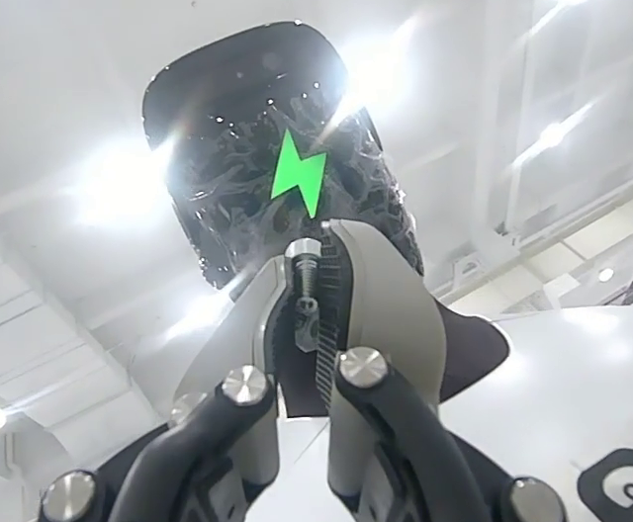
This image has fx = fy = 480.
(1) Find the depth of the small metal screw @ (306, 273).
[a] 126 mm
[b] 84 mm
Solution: [a]
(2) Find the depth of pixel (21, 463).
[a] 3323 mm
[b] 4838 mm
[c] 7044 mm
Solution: [b]
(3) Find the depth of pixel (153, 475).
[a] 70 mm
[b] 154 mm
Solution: [a]
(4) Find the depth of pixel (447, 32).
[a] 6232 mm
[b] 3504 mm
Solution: [b]
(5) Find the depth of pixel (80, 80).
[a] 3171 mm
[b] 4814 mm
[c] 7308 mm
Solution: [a]
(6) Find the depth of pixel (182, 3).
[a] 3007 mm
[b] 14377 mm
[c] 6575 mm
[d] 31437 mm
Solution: [a]
